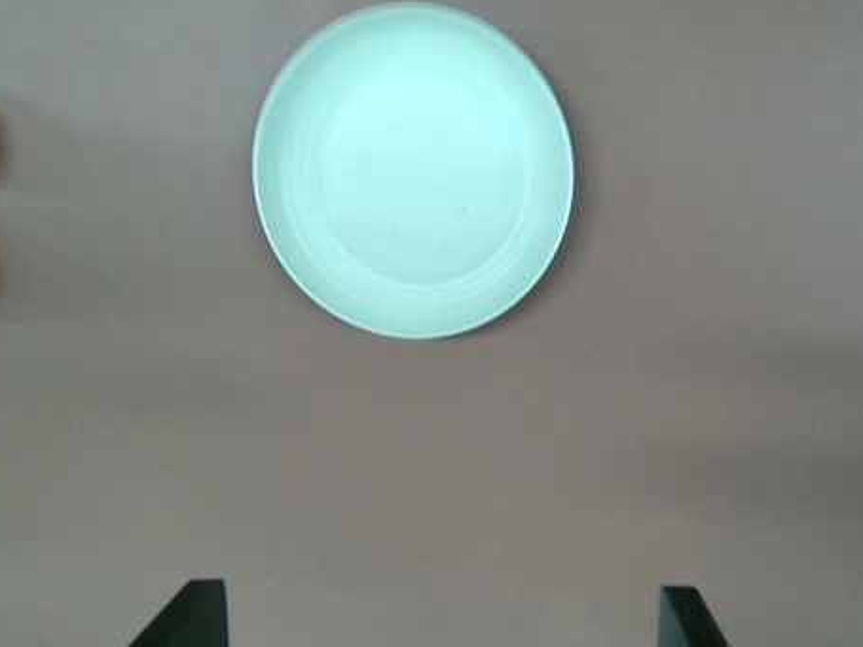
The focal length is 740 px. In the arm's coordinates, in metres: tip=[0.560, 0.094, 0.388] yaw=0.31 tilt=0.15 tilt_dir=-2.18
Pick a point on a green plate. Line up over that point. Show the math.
Green plate: at (414, 156)
Going straight down, the gripper lands at: (539, 304)
Error right in the picture ~ -0.088 m
Error up in the picture ~ 0.108 m
Picture right, in the arm's axes = (cos(yaw), sin(yaw)) = (cos(0.31), sin(0.31)) = (0.952, 0.305)
Picture up, in the arm's axes = (-sin(yaw), cos(yaw)) = (-0.305, 0.952)
Move = error right * picture right + error up * picture up = -0.088 * (0.952, 0.305) + 0.108 * (-0.305, 0.952) = (-0.117, 0.076) m
Target = tip + move = (0.560, 0.094) + (-0.117, 0.076) = (0.443, 0.170) m
Distance to move = sqrt((-0.117)**2 + 0.076**2) = 0.140 m
Lined up before the move (within 0.02 m)? 0.140 >= 0.02, so no
